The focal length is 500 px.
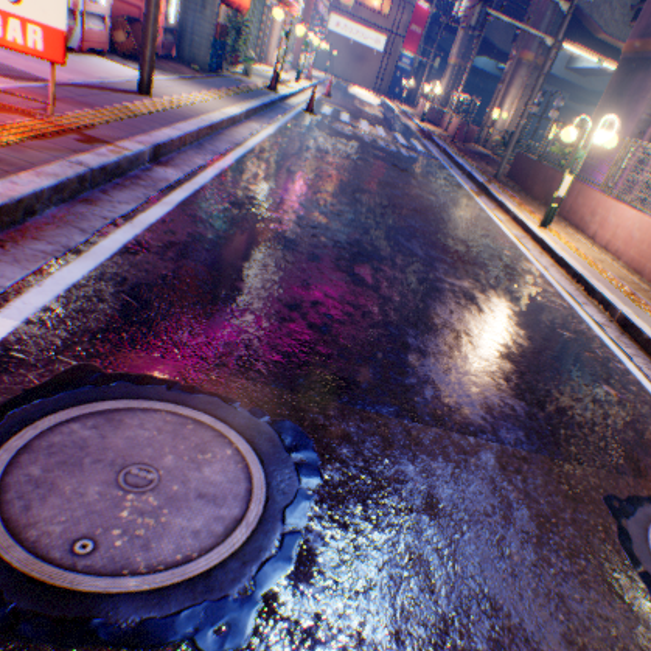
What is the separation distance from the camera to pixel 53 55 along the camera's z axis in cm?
565

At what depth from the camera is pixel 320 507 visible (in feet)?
7.37

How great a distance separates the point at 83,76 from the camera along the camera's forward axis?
8.35m

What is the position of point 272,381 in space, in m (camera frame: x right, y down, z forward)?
(-0.30, 0.35, 3.03)

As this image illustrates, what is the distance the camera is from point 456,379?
3.71 metres

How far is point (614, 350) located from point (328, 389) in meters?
4.16

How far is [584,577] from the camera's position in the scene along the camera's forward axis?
225cm

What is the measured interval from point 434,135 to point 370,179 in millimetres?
17953

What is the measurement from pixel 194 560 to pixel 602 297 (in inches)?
273

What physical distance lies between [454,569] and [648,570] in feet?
4.04

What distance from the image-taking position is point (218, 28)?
588 inches

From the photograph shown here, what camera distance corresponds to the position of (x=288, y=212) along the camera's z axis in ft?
20.6

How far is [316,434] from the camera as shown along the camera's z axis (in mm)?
2702

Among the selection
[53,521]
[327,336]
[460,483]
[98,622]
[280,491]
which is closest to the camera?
[98,622]

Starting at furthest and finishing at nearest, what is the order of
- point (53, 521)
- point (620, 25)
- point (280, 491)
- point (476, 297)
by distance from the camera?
point (620, 25) > point (476, 297) > point (280, 491) > point (53, 521)

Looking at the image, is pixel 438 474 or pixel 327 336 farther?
pixel 327 336

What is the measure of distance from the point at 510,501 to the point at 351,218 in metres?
5.04

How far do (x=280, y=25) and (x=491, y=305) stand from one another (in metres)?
25.3

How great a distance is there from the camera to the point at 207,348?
3.16m

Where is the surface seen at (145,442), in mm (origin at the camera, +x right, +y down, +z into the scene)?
(-796, 537, 2346)

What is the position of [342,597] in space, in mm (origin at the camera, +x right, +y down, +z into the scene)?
(71, 1063, 1864)

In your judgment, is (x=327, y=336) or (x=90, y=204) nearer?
(x=327, y=336)

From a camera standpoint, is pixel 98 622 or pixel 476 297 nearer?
pixel 98 622
